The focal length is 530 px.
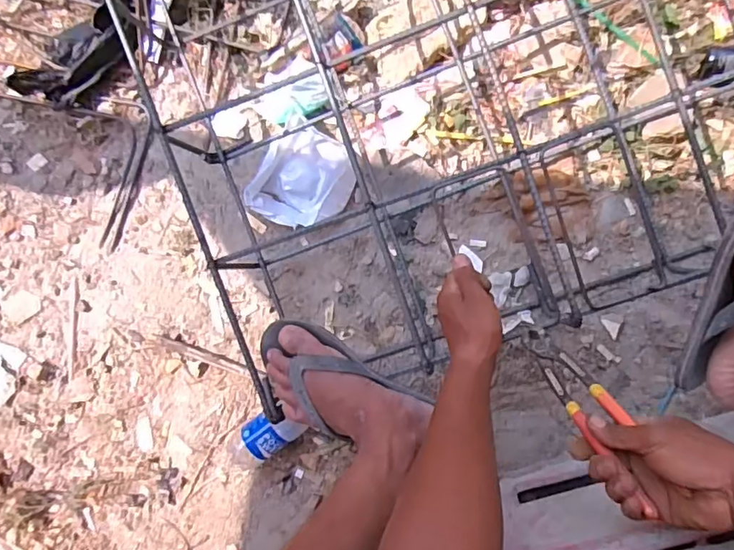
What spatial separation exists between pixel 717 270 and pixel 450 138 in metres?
0.43

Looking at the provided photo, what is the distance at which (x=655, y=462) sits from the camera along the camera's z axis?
0.43m

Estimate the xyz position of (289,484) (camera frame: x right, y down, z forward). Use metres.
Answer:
(-0.120, 0.327, 0.825)

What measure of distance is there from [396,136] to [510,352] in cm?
37.9

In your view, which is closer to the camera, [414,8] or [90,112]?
[414,8]

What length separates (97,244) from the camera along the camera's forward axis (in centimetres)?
92.3

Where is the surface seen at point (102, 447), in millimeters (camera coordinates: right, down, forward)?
(-438, 286, 892)

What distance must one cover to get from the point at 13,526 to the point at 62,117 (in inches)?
27.06

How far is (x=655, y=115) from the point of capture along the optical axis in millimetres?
740

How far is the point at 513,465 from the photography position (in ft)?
2.50

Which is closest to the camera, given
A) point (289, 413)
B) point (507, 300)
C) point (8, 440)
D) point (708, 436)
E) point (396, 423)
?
point (708, 436)

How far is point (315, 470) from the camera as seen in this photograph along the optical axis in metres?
0.82

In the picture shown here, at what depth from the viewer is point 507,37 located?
793mm

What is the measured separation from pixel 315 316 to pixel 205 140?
35.4 centimetres

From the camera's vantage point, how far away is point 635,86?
765 millimetres

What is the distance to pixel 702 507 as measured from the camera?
1.352 feet

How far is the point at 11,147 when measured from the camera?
0.96 metres

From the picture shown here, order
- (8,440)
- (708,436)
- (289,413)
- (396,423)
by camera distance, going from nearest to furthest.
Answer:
1. (708,436)
2. (396,423)
3. (289,413)
4. (8,440)

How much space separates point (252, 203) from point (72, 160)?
1.158ft

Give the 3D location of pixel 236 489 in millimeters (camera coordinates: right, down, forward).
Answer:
(-206, 339, 841)

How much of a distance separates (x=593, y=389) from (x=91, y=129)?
2.924 ft

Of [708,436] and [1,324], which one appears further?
[1,324]

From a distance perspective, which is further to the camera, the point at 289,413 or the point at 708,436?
the point at 289,413
